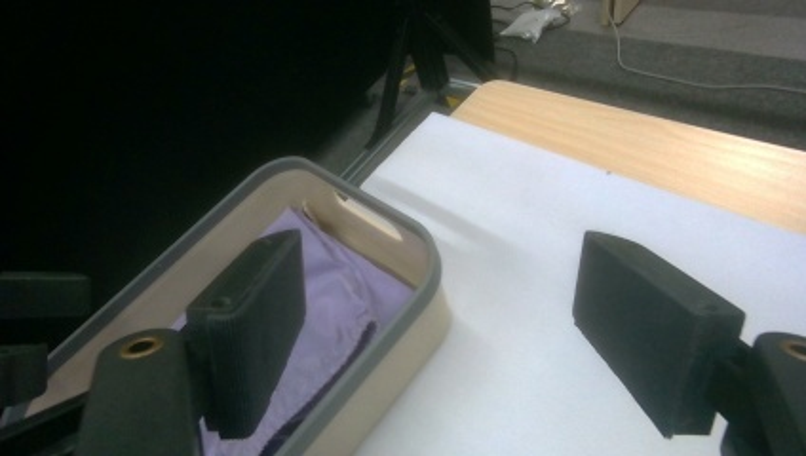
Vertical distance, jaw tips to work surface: 0.20 m.
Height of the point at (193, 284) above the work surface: 0.06 m.
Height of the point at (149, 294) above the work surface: 0.08 m.
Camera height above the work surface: 0.29 m.
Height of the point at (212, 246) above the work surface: 0.07 m.
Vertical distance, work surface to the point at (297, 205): 0.04 m.
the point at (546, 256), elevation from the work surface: 0.00 m.
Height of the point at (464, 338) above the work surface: 0.00 m.
